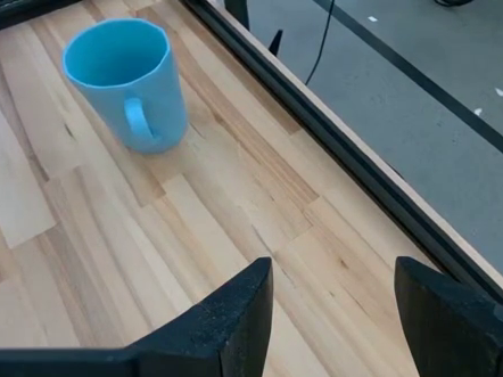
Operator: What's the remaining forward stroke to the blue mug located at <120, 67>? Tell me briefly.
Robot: Close to 28.8 cm.
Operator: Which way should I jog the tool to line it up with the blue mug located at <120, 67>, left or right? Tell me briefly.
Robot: Hmm, left.
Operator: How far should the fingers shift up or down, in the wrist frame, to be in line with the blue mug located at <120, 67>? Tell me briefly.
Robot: Moving 5.7 cm up aligns it.
